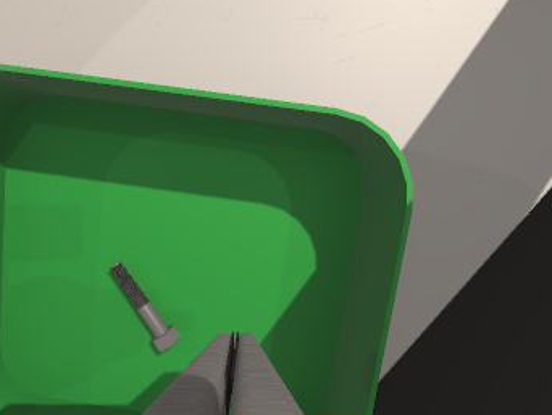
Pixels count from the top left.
Prompt: Are the gripper and the bolt aligned to within 3 centimetres? Return a boolean.
Response: False

Prompt: How far is it, along the gripper's heading, from the fingertips to the bolt? Report lengths in centimetres. No need to be exact.
Response: 11 centimetres

Prompt: Are your fingers closer to the spot at pixel x=150, y=294 or the bin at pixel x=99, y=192?
Response: The spot at pixel x=150, y=294

Prompt: In the approach direction, what's the distance between the fingertips and the spot at pixel x=220, y=209? Report lengths in centimetres. No need to be exact.
Response: 12 centimetres

Prompt: sideways and vertical correction to aim the gripper at the spot at pixel x=220, y=209? Report lengths in centimetres. No need to be exact.
Response: 2 centimetres left, 4 centimetres up

